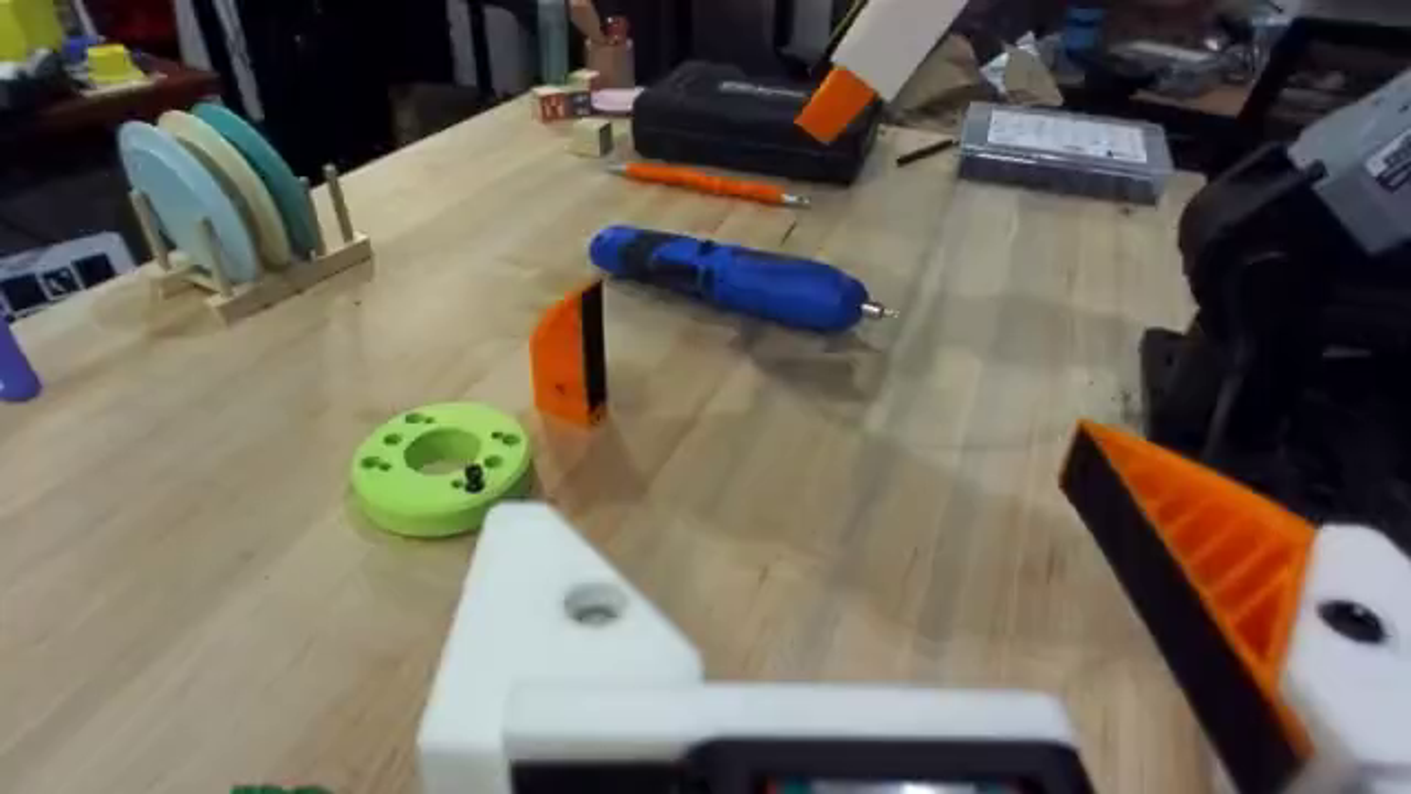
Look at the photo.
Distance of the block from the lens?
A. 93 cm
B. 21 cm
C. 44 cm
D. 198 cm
C. 44 cm
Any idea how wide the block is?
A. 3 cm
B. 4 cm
B. 4 cm
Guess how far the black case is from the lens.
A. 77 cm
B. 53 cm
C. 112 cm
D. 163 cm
A. 77 cm
